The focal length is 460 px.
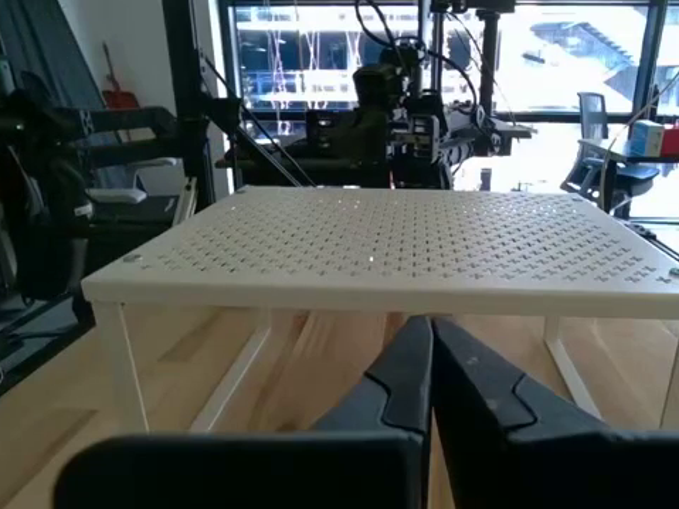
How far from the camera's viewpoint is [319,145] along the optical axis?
61.9 cm

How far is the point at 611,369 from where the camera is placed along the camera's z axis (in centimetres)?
39.7

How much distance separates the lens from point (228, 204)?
1.220ft

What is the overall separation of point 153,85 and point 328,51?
1268mm

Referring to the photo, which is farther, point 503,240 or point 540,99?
point 540,99

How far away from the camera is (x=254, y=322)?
1.686ft

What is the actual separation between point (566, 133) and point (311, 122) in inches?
134.61

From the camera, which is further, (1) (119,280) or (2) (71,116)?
(2) (71,116)

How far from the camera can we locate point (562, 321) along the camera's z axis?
1.589 ft

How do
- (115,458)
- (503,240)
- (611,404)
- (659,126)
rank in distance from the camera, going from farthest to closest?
(659,126), (611,404), (503,240), (115,458)

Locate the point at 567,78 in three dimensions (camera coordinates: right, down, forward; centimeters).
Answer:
(171.7, -132.4, 326.6)

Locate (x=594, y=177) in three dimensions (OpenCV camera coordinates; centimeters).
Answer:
(161.6, -48.5, 273.5)

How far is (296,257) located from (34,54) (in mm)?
3009

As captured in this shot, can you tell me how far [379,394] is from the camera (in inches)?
2.63

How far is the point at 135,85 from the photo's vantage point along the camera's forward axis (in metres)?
3.453

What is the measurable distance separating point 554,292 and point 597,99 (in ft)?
12.392

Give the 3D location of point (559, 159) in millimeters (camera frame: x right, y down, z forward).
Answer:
(1752, -757, 3477)

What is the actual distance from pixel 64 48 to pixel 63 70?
0.518ft

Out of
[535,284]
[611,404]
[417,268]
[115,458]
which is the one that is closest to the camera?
[115,458]

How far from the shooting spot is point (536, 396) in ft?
0.210

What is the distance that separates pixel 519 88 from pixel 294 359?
350.5cm

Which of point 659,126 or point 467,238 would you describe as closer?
point 467,238

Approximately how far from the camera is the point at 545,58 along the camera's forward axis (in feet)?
10.637
